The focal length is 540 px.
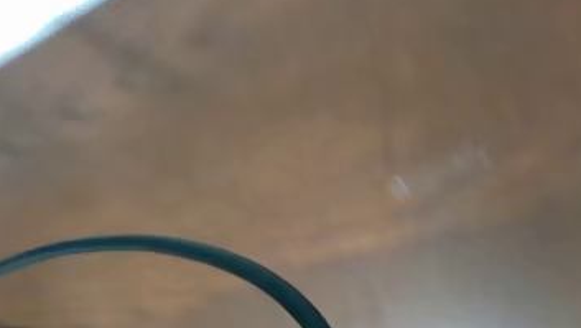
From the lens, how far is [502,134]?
1.311 feet

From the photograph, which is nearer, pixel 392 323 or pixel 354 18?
pixel 392 323

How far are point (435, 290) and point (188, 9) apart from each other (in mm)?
364

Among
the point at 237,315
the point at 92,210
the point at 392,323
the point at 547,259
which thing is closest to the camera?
the point at 547,259

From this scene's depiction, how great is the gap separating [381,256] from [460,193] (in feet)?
0.27

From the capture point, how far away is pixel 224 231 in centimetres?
51.5

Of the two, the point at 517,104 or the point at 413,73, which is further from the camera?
the point at 413,73

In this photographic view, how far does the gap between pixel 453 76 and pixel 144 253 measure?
35.2 centimetres

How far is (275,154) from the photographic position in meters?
0.49

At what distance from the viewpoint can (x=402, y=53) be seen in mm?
445

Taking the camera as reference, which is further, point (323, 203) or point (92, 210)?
point (92, 210)

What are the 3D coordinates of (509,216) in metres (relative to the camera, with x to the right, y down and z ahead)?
(0.167, 0.040, 0.392)

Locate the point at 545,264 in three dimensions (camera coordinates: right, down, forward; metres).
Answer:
(0.189, 0.074, 0.376)

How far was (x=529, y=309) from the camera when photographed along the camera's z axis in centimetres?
37.9

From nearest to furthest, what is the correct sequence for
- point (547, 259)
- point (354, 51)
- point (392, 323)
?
point (547, 259) → point (392, 323) → point (354, 51)

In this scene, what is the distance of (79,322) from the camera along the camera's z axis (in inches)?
23.56

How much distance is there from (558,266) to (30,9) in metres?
0.58

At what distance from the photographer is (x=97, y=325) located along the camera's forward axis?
0.58 m

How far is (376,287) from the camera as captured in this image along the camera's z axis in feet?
1.44

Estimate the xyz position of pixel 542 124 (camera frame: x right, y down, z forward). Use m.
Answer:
(0.188, -0.030, 0.386)

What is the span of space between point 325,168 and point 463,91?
133 mm

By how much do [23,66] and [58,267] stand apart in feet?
0.80

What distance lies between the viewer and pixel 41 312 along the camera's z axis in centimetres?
62.8
